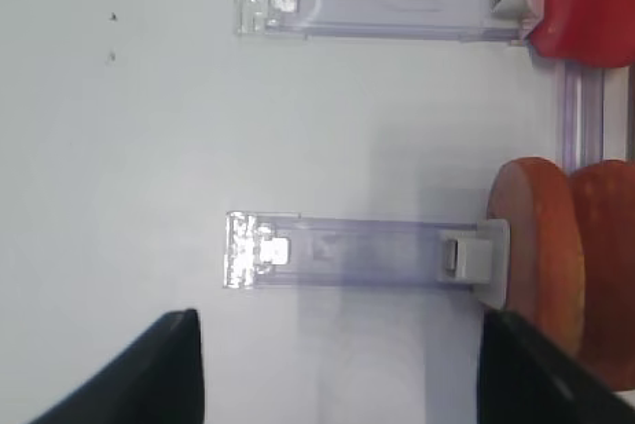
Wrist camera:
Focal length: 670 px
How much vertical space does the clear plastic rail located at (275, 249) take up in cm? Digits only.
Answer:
5.1
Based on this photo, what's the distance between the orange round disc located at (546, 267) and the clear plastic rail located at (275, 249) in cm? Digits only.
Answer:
14.4
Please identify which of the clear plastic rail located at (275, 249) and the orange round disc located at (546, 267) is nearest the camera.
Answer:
orange round disc
